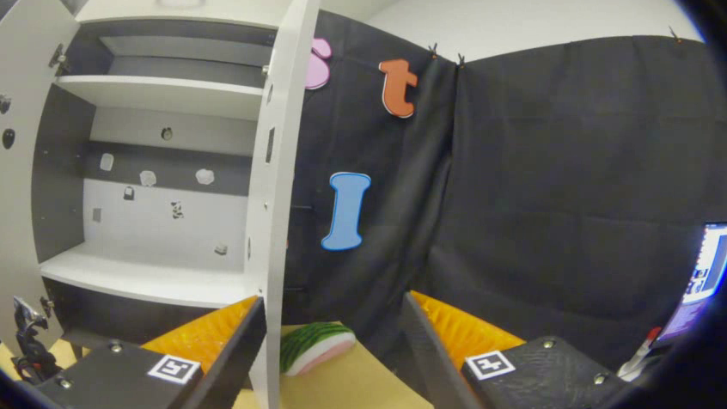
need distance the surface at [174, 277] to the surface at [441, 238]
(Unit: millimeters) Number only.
910
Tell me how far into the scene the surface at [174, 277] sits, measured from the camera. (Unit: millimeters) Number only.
513
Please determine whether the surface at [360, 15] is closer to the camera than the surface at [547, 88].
no
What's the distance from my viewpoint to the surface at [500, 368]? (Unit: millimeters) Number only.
68
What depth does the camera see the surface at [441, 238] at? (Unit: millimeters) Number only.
1044
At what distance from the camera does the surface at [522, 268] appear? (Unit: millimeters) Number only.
775
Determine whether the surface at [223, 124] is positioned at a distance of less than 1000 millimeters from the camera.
yes
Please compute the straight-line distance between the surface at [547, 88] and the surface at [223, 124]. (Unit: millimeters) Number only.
1067
